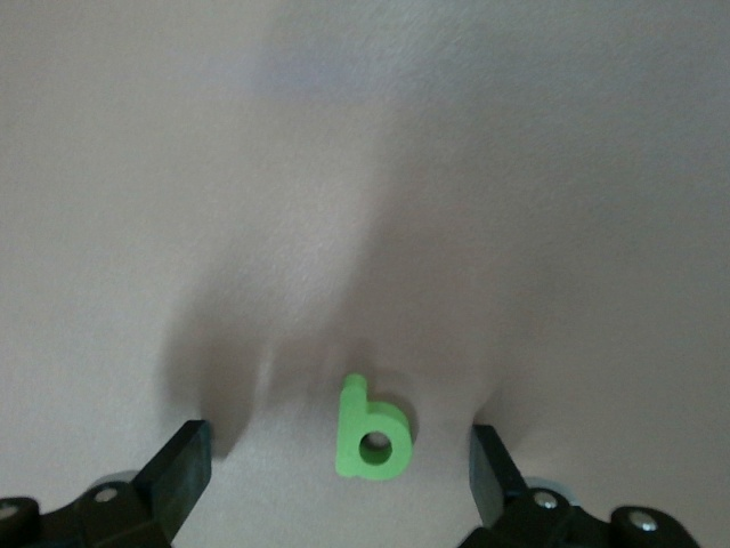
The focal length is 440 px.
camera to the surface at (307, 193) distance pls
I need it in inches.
around 5.2 inches
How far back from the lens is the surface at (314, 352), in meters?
around 0.141 meters
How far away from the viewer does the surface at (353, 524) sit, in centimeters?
around 15.1 centimeters
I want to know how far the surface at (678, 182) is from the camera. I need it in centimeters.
around 12.8 centimeters
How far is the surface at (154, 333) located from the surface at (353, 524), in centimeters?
around 9.3 centimeters
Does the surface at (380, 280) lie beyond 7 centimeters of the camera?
yes
